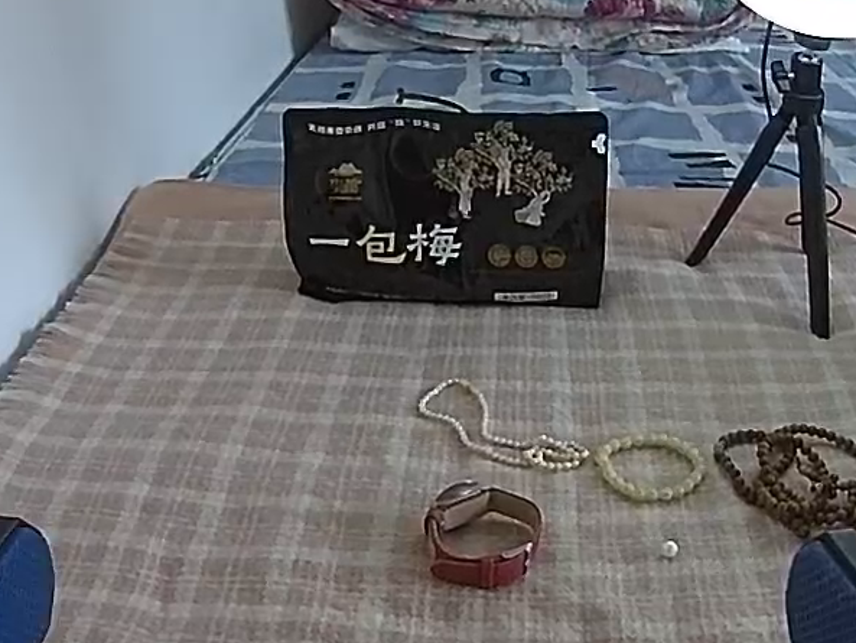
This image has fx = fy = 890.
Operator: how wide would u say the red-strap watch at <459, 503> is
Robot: My estimate is 6.0cm.
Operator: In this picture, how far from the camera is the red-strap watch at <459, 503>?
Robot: 45.3cm.
